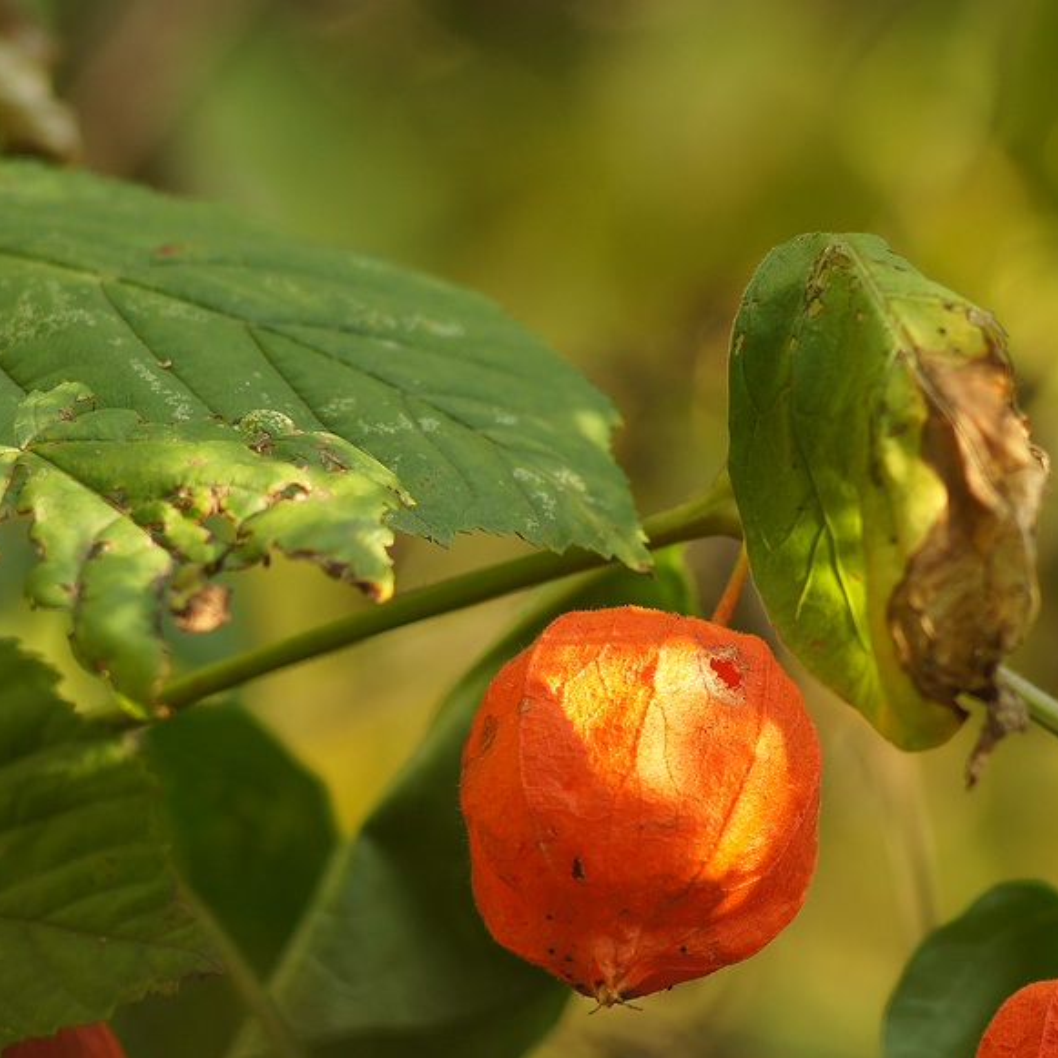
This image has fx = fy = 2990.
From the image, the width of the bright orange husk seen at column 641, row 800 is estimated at 4.6 cm.
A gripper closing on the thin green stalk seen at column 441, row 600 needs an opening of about 0.4 cm.
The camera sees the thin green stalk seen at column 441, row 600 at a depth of 37.7 cm.
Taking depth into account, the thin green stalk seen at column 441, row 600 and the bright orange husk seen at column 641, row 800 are 4.6 cm apart.
